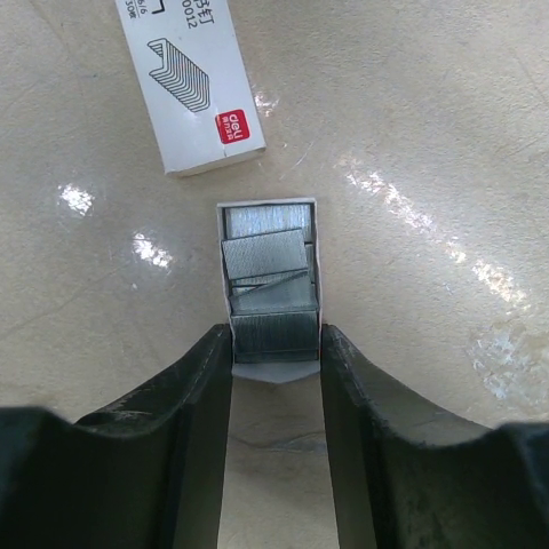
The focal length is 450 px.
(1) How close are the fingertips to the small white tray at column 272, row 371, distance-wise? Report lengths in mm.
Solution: 12 mm
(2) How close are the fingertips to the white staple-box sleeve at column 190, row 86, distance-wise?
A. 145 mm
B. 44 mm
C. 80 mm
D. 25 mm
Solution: C
